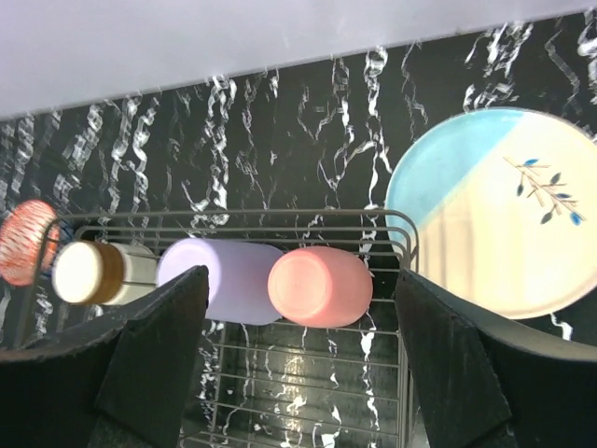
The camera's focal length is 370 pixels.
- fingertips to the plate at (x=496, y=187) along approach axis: 18.1cm
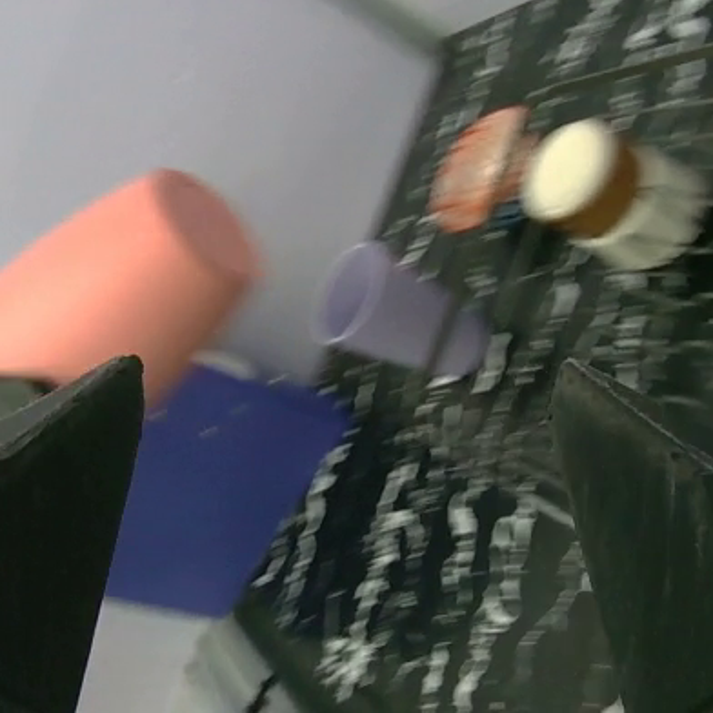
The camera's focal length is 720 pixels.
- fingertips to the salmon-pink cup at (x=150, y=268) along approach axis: 5.9cm
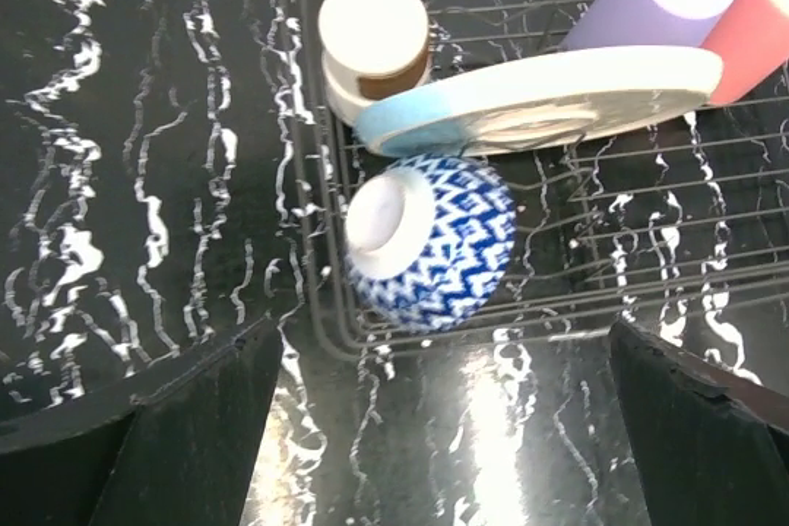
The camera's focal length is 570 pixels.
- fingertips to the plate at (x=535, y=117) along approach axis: 17.4cm
